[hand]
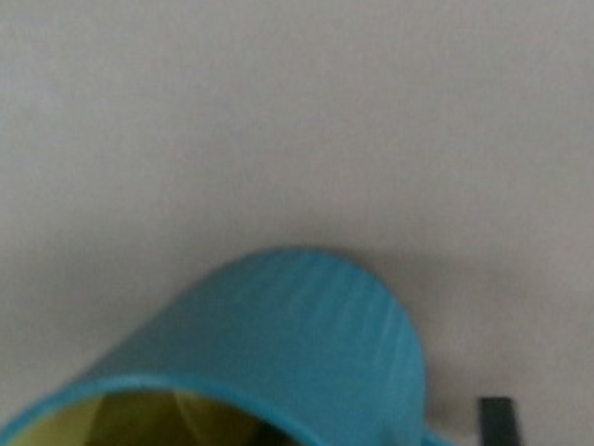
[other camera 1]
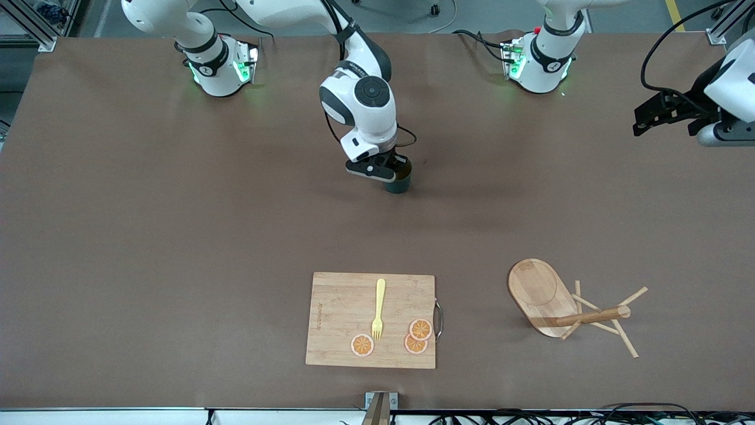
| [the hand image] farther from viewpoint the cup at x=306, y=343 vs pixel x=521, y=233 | pixel x=521, y=233 |
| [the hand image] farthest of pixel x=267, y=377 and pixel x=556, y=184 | pixel x=556, y=184 |
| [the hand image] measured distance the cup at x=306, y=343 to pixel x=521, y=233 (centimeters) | 7.9 |
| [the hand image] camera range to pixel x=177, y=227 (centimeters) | 22.8 |
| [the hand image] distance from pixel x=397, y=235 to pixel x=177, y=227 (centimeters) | 6.1 |
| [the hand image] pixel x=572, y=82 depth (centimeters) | 19.8 |
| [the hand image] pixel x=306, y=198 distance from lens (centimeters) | 21.7 |
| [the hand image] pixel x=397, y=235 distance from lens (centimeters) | 21.4 |
